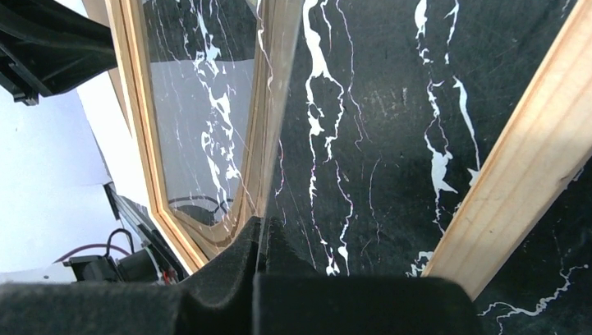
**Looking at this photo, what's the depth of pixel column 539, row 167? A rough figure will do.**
Approximately 0.09 metres

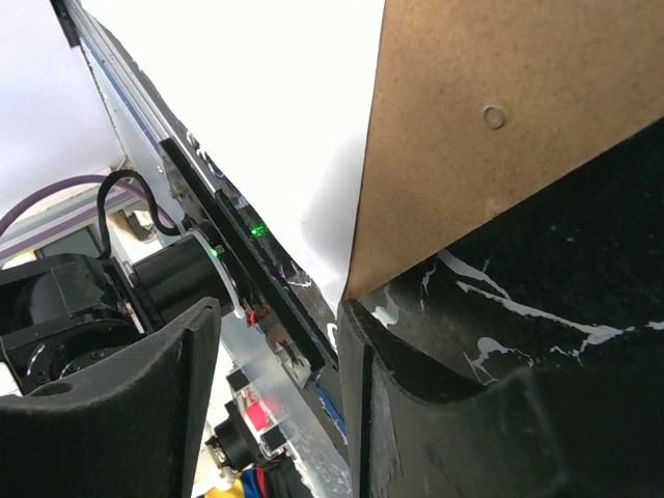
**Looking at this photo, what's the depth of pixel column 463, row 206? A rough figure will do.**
Approximately 0.09 metres

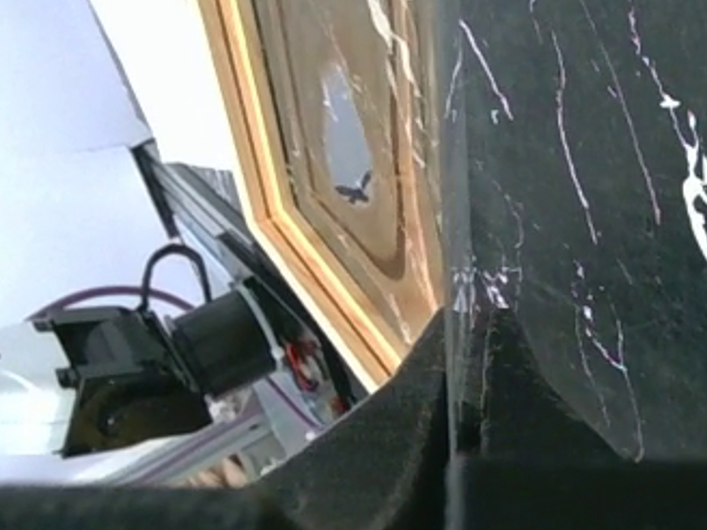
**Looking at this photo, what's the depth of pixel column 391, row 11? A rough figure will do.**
Approximately 0.27 metres

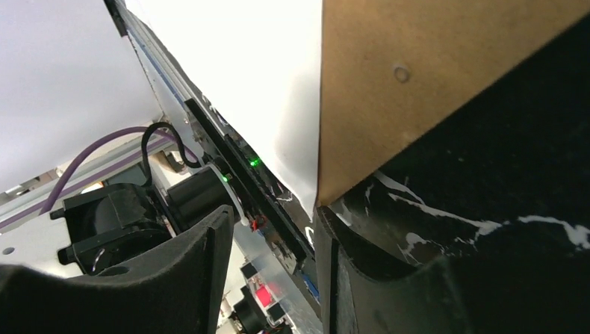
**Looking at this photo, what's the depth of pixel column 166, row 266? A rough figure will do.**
Approximately 0.07 metres

